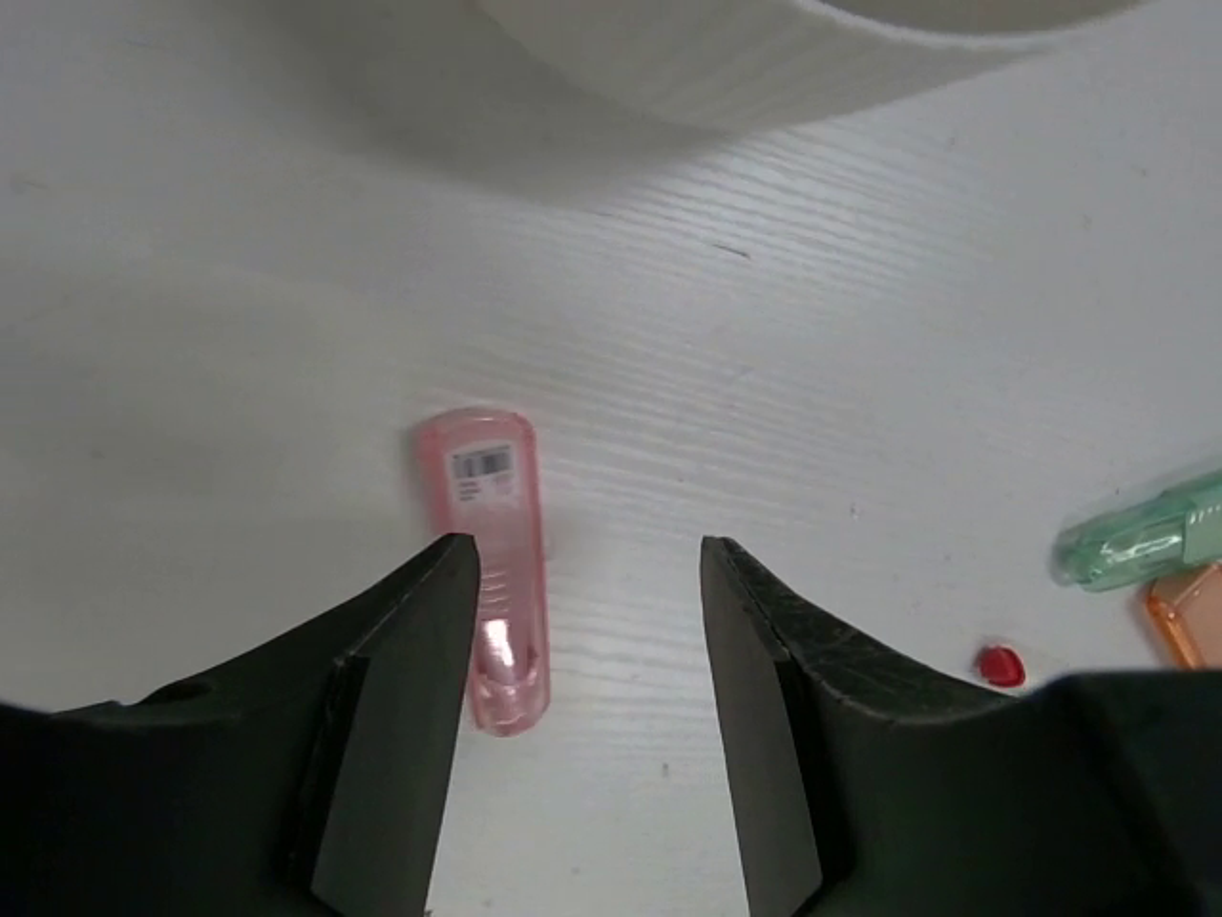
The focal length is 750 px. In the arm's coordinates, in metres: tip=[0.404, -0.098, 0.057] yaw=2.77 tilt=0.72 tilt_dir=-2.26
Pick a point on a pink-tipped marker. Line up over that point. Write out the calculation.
Pink-tipped marker: at (478, 457)
Spot straight below the gripper: (547, 497)
Gap right in the picture ~ -0.017 m
Gap up in the picture ~ 0.011 m
Picture right, in the arm's axes = (cos(yaw), sin(yaw)) = (cos(2.77), sin(2.77)) = (-0.932, 0.363)
Picture up, in the arm's axes = (-sin(yaw), cos(yaw)) = (-0.363, -0.932)
Move = gap right * picture right + gap up * picture up = -0.017 * (-0.932, 0.363) + 0.011 * (-0.363, -0.932) = (0.012, -0.016) m
Goal = tip + move = (0.404, -0.098) + (0.012, -0.016) = (0.416, -0.114) m
Distance to move = sqrt(0.012**2 + (-0.016)**2) = 0.02000 m
Lined up already (within 0.02 m)? 0.02000 >= 0.02, so no
